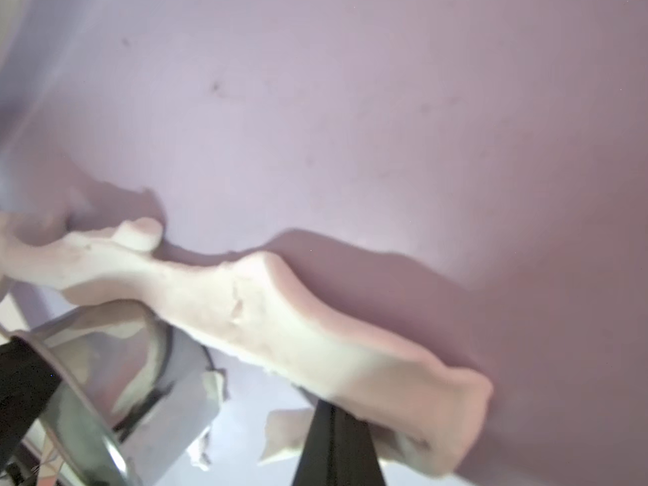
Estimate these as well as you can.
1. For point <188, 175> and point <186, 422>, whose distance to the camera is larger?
point <186, 422>
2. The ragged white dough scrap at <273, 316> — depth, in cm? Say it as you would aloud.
nine centimetres
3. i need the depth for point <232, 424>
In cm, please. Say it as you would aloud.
fourteen centimetres
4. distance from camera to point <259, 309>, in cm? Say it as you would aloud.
nine centimetres
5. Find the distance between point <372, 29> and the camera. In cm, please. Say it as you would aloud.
six centimetres
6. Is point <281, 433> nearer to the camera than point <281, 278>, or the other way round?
point <281, 278>
